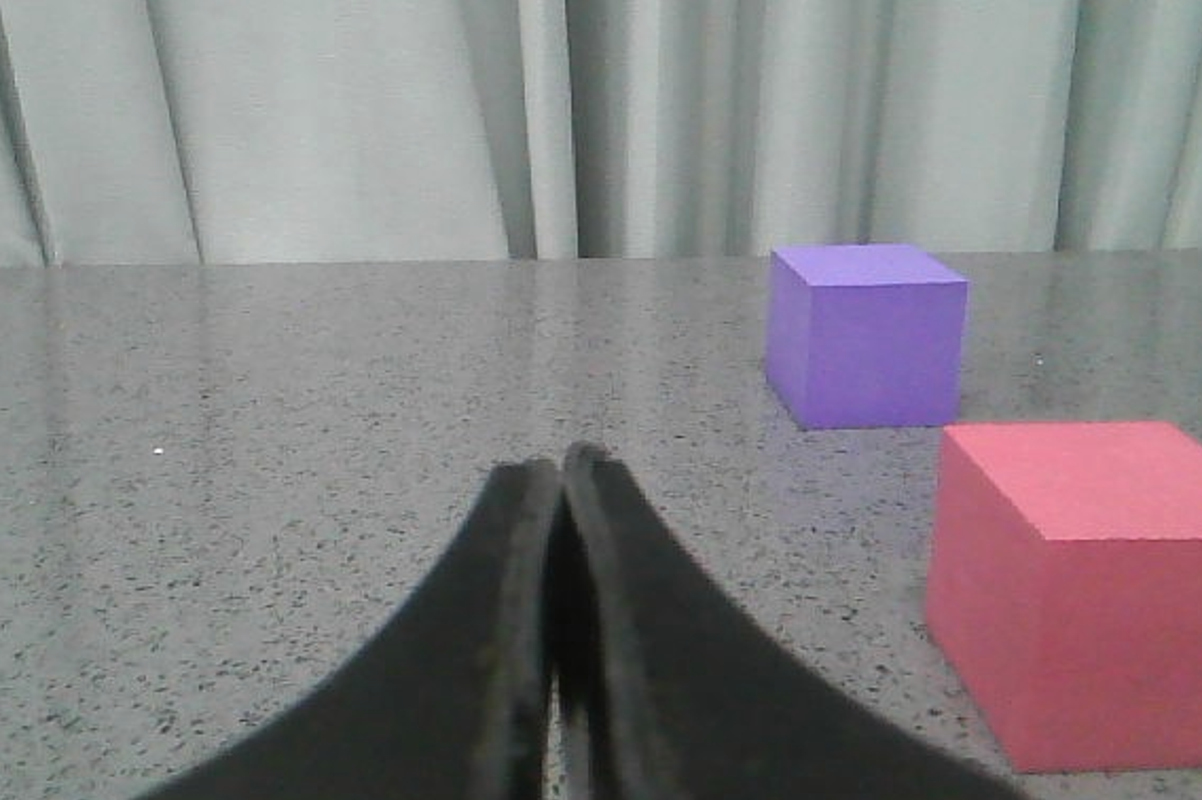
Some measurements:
- camera range to the purple cube: 398 mm
- the purple cube width, estimated: 79 mm
